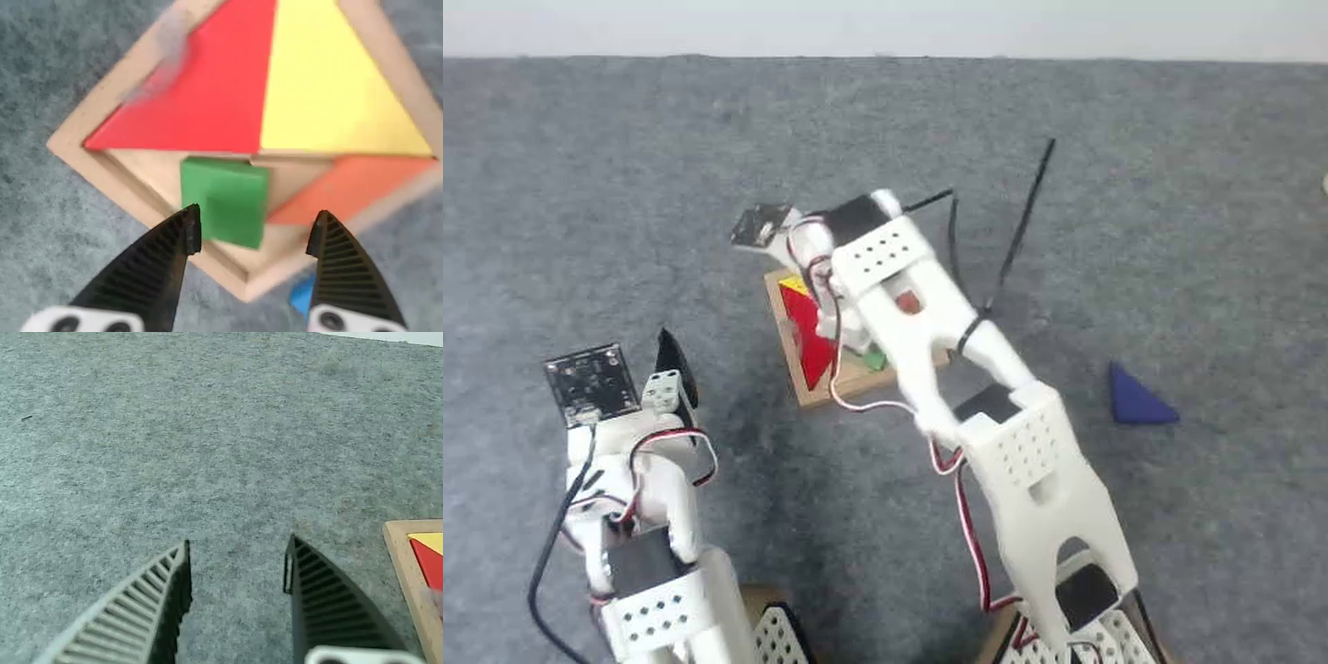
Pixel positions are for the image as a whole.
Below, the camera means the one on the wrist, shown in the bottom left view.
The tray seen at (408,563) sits 21.4 centimetres from the camera.
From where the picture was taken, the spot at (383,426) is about 30.5 centimetres away.
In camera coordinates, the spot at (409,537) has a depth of 22.5 centimetres.
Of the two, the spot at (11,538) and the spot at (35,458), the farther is the spot at (35,458).
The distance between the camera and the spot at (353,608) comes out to 9.3 centimetres.
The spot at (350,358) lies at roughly 37.3 centimetres from the camera.
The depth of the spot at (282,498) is 26.1 centimetres.
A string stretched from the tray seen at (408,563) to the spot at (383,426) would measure 13.2 centimetres.
